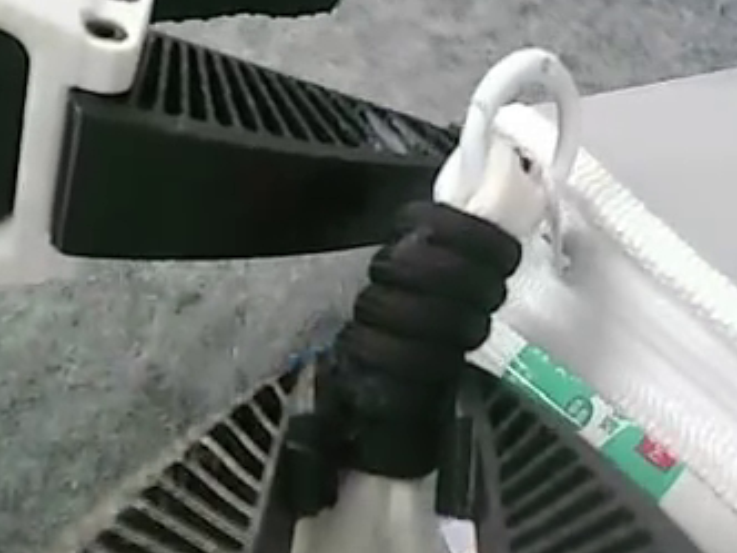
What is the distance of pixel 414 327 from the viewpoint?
4.75 inches

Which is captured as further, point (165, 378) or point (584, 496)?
point (165, 378)

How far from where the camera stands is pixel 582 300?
154mm

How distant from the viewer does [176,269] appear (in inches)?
10.89

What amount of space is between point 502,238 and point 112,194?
52 millimetres

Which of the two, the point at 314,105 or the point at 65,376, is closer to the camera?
the point at 314,105

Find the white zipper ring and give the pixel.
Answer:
(520, 121)

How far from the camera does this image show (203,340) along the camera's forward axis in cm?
26.5

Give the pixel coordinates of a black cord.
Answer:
(420, 307)

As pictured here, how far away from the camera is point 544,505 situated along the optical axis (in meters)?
0.101

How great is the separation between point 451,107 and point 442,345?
0.638ft

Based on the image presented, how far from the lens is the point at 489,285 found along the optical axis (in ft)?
0.407

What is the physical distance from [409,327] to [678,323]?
4.6 cm

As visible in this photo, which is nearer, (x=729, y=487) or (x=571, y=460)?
(x=571, y=460)

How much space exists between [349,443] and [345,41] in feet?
0.726

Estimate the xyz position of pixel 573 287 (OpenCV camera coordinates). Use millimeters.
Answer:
(32, 2, 155)

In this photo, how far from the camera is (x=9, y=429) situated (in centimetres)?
25.5

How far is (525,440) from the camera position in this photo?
0.364 ft

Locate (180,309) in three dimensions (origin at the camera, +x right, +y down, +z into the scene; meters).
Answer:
(-0.049, 0.008, 0.270)
